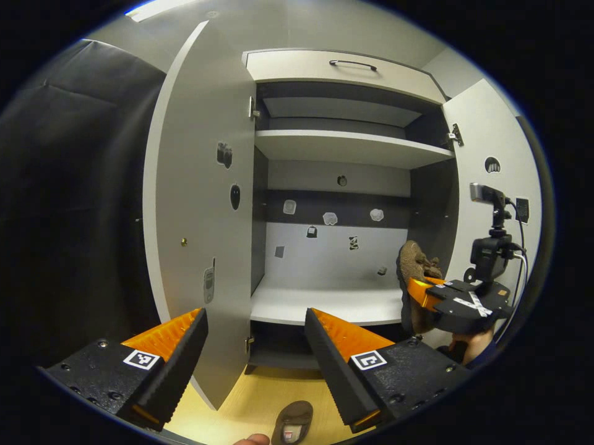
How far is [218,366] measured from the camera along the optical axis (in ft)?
0.724

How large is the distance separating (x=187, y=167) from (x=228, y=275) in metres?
0.190

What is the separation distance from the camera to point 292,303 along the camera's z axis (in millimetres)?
482

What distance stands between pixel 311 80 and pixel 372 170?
34.5 cm

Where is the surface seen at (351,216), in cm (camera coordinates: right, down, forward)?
(16.9, -2.0, 59.0)

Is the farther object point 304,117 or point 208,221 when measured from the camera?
point 304,117

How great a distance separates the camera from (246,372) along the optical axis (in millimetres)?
446

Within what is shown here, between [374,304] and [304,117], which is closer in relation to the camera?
[374,304]

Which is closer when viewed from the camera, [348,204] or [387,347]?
[387,347]

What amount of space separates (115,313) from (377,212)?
1.003m

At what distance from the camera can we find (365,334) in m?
0.100

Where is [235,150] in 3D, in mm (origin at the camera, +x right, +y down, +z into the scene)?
(-91, -128, 277)

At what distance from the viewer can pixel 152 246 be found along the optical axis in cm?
11.7

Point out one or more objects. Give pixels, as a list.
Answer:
- dark handle (352, 63)

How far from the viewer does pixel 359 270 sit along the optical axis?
61.5 centimetres

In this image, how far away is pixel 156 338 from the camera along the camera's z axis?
0.244 ft

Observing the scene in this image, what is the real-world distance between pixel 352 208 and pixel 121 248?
832 mm

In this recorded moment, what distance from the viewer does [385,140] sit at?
1.224ft
